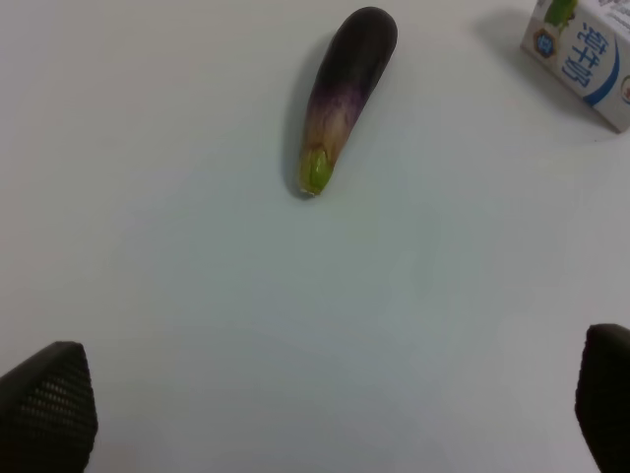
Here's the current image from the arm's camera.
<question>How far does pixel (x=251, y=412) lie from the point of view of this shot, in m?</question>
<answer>0.332 m</answer>
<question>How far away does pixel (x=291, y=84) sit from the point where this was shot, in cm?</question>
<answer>44.1 cm</answer>
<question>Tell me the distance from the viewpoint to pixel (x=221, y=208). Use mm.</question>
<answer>393 mm</answer>
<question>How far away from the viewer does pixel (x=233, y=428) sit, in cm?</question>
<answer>32.9 cm</answer>
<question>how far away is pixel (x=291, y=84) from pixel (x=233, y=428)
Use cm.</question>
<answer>24.5 cm</answer>
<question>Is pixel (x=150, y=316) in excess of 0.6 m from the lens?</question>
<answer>no</answer>
